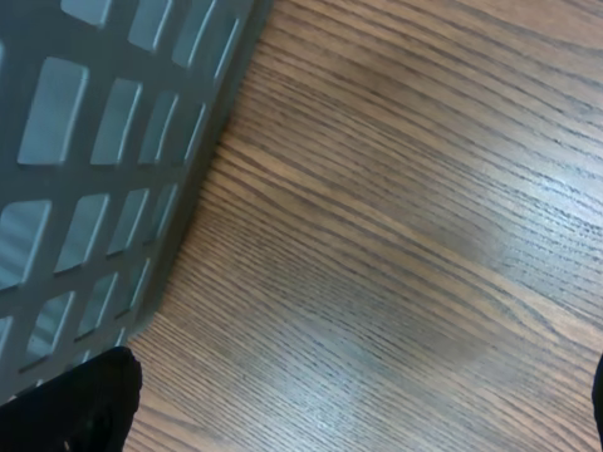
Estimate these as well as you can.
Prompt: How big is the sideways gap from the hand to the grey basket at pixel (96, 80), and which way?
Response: Left by 3.1 inches.

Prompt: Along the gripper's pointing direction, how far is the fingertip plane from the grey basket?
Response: Approx. 2.3 inches.

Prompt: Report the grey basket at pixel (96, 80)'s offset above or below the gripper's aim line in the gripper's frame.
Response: Up by 2.3 inches.

